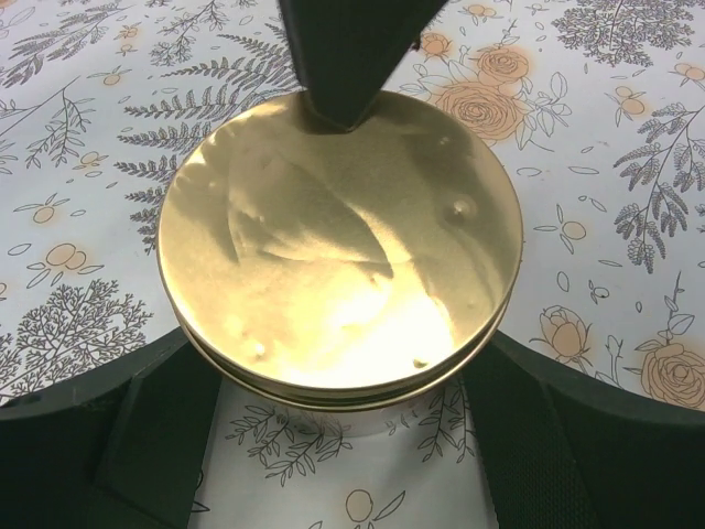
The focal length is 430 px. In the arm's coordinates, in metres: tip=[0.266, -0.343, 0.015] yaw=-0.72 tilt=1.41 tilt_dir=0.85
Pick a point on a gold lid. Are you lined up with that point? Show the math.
Gold lid: at (334, 265)
Where the gripper would land if lowered straight down: (339, 320)
Offset right in the image: about 0.000 m
Offset up in the image: about -0.015 m (measured in the arm's xy plane; from this camera angle, the point appears above the landing spot)
Image right, in the arm's axes = (cos(yaw), sin(yaw)) = (cos(-0.72), sin(-0.72)) = (0.752, -0.659)
Image up, in the arm's axes = (-sin(yaw), cos(yaw)) = (0.659, 0.752)
Move = offset right * image right + offset up * image up = 0.000 * (0.752, -0.659) + (-0.015) * (0.659, 0.752) = (-0.010, -0.011) m
Target = tip + move = (0.266, -0.343) + (-0.010, -0.011) = (0.256, -0.354) m
Distance to move = sqrt((-0.010)^2 + (-0.011)^2) = 0.015 m
Lined up (within 0.02 m)? 0.015 < 0.02, so yes
